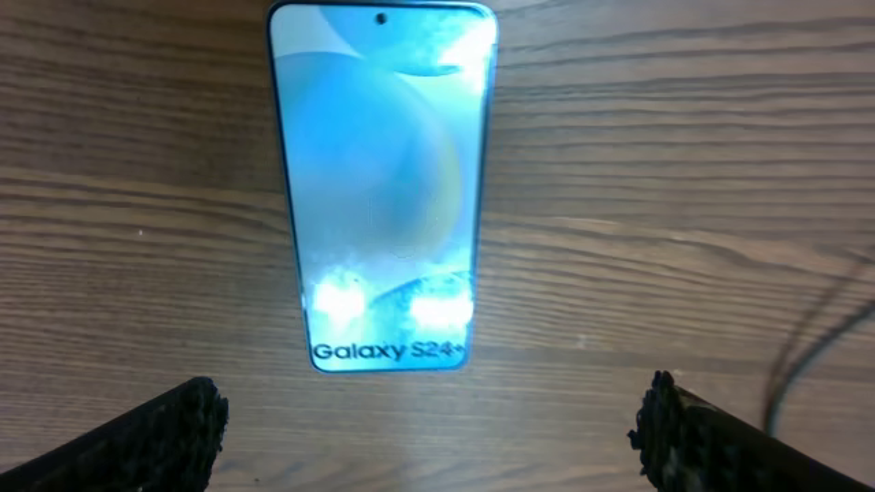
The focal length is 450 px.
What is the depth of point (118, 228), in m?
0.177
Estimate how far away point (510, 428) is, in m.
0.253
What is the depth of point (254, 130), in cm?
16.4
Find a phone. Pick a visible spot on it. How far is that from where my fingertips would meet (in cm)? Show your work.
Where the fingertips would meet: at (434, 404), depth ≈ 9.5 cm
Phone: at (380, 66), depth ≈ 14.7 cm
Forward = object depth - fingertip depth = 14.7 - 9.5 = 5.2 cm
Right of the fingertips ≈ -1.8 cm
Down from the fingertips ≈ -9.4 cm
Straight-line distance = √(forward² + right² + down²) = √(5.2² + (-1.8)² + (-9.4)²) = 10.9 cm
